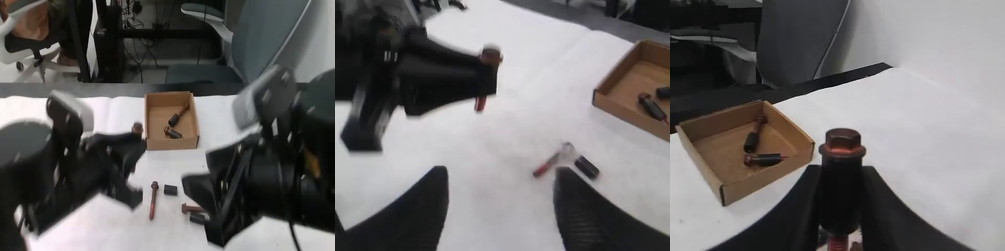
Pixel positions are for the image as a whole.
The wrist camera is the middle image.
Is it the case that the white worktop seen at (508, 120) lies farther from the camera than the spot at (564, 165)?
Yep.
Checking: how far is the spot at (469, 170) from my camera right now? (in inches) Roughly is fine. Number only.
16
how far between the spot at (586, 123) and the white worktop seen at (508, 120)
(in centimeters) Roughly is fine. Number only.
13
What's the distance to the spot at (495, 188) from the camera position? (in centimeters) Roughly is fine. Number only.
38
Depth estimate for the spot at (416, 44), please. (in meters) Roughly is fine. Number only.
0.21
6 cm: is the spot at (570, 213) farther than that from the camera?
Yep.
